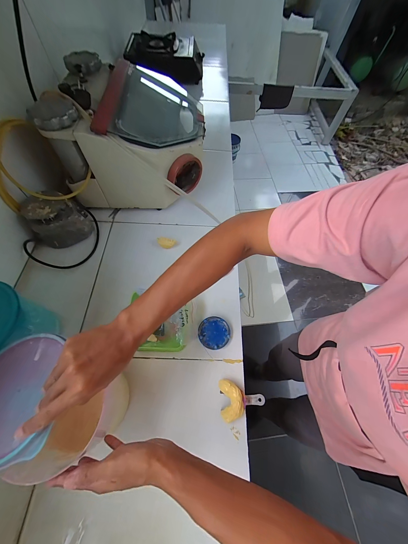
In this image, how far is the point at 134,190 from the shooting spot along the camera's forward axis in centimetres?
59.5

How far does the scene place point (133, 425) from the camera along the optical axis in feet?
1.27

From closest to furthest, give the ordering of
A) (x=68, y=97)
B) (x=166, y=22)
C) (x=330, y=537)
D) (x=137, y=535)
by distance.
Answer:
(x=330, y=537) → (x=137, y=535) → (x=68, y=97) → (x=166, y=22)

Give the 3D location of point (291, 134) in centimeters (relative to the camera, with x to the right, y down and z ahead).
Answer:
(96.0, -151.0, 224.0)

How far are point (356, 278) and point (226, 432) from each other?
0.39 m

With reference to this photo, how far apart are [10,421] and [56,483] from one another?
10.2 centimetres

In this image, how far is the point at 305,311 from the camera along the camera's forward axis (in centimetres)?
135.2

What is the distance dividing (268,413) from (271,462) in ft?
2.16

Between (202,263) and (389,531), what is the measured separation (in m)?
1.76

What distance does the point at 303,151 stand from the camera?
213.4cm

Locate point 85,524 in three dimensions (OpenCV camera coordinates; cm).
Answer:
(-20.6, 44.0, 35.6)

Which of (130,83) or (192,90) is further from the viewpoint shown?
(192,90)

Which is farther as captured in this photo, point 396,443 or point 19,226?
point 19,226

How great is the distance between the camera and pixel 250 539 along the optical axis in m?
0.22

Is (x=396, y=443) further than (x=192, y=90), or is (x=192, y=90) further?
(x=192, y=90)

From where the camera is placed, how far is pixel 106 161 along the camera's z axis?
510mm

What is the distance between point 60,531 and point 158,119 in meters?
1.11

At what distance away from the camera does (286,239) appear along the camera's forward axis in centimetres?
26.5

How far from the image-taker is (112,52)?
116.9 cm

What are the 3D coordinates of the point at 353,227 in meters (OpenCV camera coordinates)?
(0.152, -0.045, 0.206)

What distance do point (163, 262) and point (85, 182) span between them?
317mm

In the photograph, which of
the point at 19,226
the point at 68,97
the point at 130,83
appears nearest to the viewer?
the point at 68,97

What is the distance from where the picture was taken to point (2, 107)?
1.628 ft
